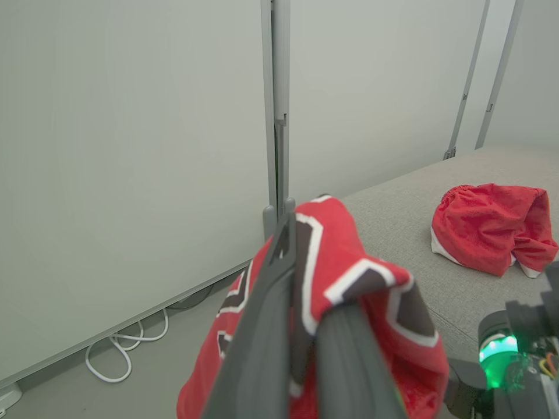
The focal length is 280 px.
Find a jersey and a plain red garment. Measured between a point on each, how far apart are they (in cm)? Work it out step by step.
Jersey: pixel (344, 280), depth ≈ 6.6 cm
Plain red garment: pixel (489, 224), depth ≈ 40.8 cm
Offset in the image plane ≈ 25.5 cm
Depth offset = 40.8 - 6.6 = 34.2 cm
Straight-line distance = √(offset in the image plane² + depth offset²) = √(25.5² + 34.2²) = 42.7 cm
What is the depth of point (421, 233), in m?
0.509
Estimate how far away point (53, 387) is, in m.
0.599
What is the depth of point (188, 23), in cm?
53.1
